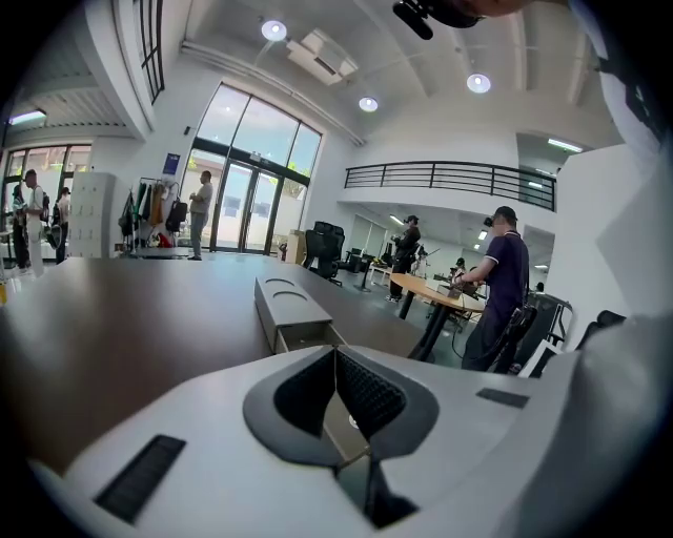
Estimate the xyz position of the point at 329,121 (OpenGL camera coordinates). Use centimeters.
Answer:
(-20.0, 478.2, -405.2)

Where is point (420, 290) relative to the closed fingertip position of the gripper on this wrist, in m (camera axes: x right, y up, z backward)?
(0.687, -0.130, -1.105)

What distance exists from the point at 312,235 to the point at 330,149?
14.776ft

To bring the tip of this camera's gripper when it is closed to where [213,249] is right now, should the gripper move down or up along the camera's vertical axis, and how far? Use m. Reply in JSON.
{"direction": "up", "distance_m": 0.550}

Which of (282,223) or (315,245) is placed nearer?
(315,245)

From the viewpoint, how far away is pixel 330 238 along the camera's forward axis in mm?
2223

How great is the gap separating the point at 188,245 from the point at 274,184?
113.83 inches

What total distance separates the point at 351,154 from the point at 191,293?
6.816 m

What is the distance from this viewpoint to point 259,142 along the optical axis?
11.191ft

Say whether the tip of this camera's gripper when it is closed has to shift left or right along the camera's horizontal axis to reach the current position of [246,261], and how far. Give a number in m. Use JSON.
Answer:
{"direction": "left", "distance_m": 2.149}

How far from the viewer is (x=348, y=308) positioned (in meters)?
0.569

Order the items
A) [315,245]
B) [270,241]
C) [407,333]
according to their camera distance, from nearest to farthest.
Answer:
[407,333] → [315,245] → [270,241]

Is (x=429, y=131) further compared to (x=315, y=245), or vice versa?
(x=429, y=131)

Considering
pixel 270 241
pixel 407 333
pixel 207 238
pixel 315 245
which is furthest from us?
pixel 270 241

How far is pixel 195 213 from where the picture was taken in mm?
2421

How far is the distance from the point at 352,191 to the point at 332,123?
2446 millimetres

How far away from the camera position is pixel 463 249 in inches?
259.08

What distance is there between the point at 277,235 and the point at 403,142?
196.08 inches

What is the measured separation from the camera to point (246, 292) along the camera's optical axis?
472 mm

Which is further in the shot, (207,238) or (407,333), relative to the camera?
(207,238)

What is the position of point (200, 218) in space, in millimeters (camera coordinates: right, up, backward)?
(-2681, 1001, -2504)

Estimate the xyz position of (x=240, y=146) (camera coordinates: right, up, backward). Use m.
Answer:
(-2.457, 3.146, -3.120)

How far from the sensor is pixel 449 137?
3.035 meters

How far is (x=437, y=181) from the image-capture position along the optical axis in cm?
339.9

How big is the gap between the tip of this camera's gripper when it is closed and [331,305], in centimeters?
45.8

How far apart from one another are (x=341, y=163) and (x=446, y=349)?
20.345 feet

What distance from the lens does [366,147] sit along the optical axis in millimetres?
4904
